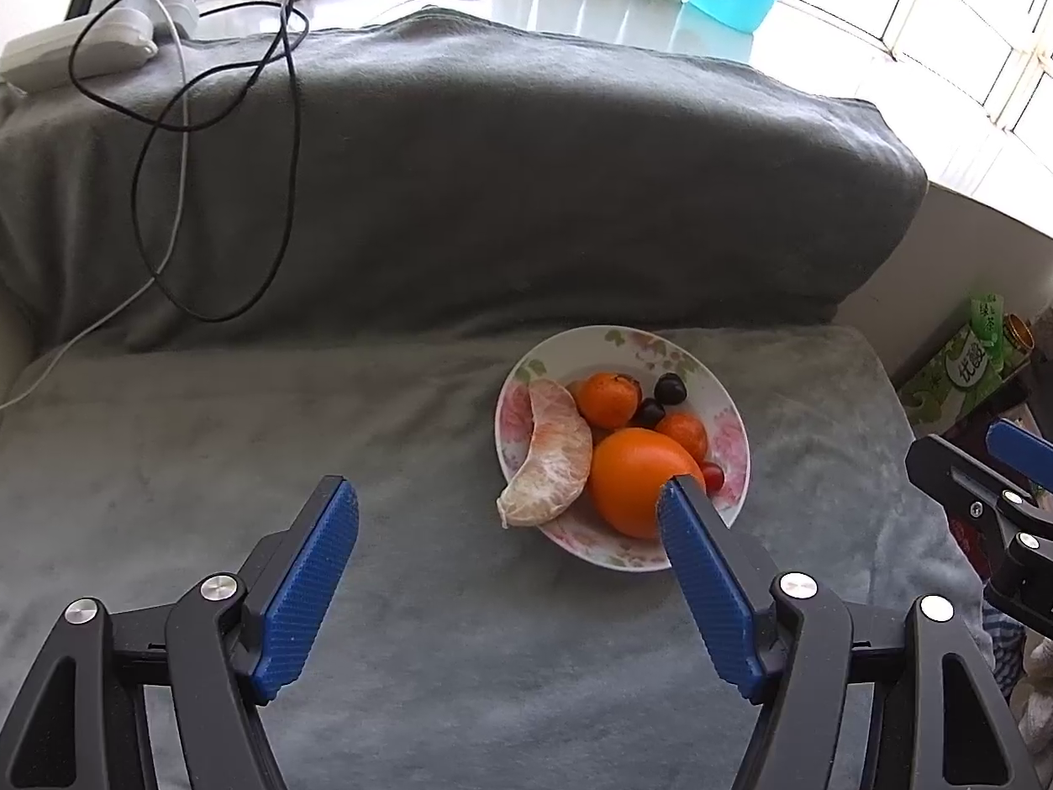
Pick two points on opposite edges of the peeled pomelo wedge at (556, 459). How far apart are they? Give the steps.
Physical size ≈ 3.8 cm
Edges: (527, 452), (590, 469)
Size in the image = sqrt((590 - 527)^2 + (469 - 452)^2) = 65 px
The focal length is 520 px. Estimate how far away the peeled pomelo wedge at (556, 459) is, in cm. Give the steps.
Depth = focal length * physical size / size in the image = 520 * 3.8 / 65 = 30.4 cm
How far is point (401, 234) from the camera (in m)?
0.335
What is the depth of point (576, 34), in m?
0.374
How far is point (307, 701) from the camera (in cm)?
22.1
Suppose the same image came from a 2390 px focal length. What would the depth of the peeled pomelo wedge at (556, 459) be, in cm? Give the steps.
Depth = focal length * physical size / size in the image = 2390 * 3.8 / 65 = 139.7 cm
